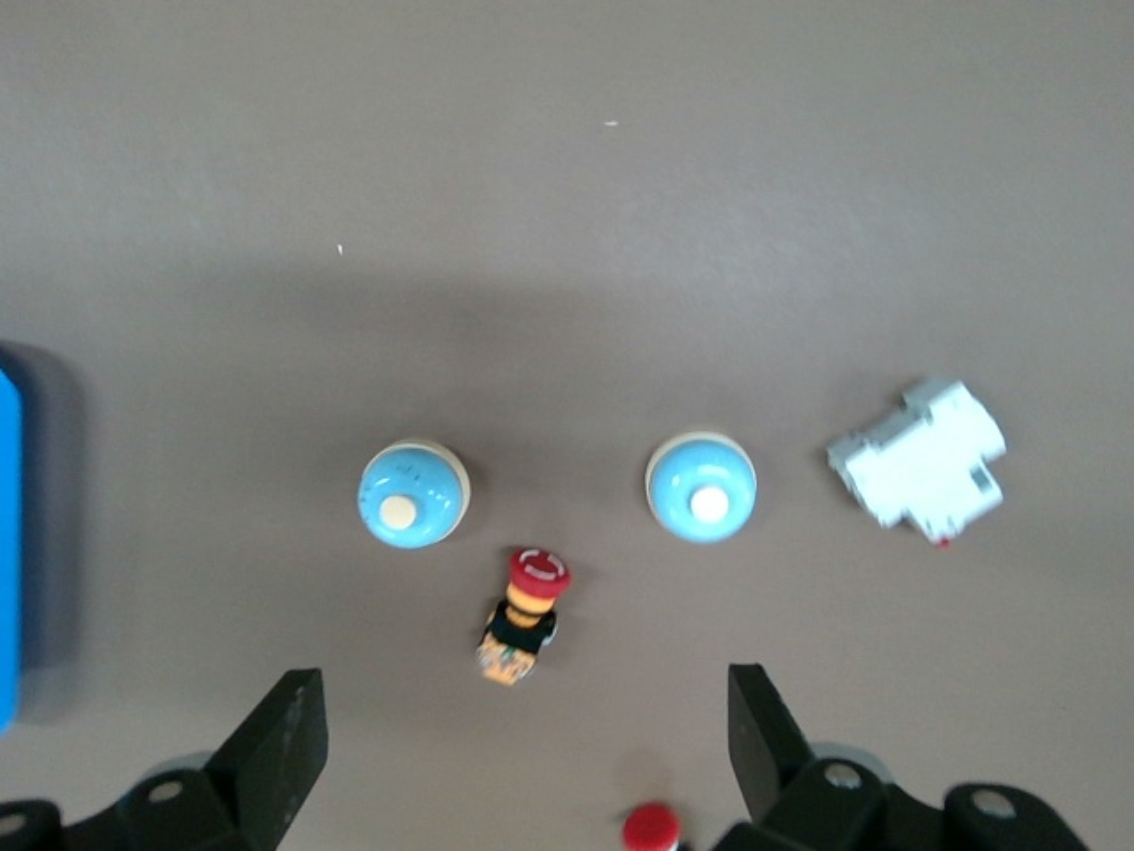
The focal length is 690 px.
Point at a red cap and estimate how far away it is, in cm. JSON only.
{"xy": [541, 571], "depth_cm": 39.9}
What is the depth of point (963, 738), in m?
0.431
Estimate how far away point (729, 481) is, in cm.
37.2
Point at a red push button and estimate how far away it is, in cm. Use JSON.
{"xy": [651, 825], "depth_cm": 44.1}
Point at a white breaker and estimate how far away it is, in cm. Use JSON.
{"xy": [920, 461], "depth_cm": 36.2}
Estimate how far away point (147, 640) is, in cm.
45.2
